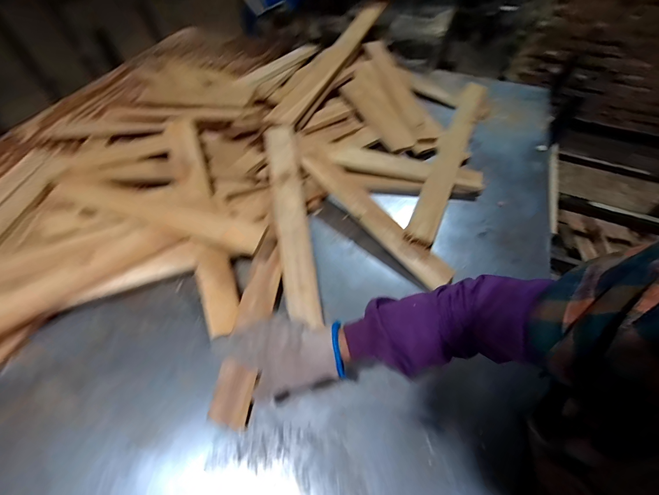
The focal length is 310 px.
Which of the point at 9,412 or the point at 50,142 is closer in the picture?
the point at 9,412

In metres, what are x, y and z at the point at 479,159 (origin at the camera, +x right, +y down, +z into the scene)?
(0.405, -0.239, 0.837)

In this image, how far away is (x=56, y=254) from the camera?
600mm

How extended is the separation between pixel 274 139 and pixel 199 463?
0.649 metres

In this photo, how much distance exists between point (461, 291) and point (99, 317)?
61.2 centimetres

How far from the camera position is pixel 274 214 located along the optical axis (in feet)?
2.074

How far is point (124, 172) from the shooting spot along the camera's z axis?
69.4 cm

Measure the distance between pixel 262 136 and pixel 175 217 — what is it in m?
0.272

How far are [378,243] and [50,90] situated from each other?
7.021 feet

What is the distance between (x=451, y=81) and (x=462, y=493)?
1092 mm

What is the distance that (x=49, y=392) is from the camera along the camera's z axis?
503 mm

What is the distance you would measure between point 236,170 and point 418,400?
61.0 centimetres

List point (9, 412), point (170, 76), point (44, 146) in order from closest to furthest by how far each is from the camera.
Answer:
point (9, 412)
point (44, 146)
point (170, 76)

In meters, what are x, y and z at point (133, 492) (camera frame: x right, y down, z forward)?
(-0.280, 0.349, 0.441)

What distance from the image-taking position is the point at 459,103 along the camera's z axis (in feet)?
3.345

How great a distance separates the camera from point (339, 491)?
43.7 centimetres

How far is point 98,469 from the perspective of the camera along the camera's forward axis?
45.9cm

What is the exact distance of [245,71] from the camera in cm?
114.4

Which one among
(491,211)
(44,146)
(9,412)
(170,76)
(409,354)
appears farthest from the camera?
(170,76)

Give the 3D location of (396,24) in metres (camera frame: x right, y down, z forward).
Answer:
(0.253, -0.846, 1.171)

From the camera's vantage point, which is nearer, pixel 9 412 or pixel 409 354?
pixel 409 354

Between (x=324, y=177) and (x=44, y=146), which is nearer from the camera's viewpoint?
(x=324, y=177)

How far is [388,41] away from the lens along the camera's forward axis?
1.167m
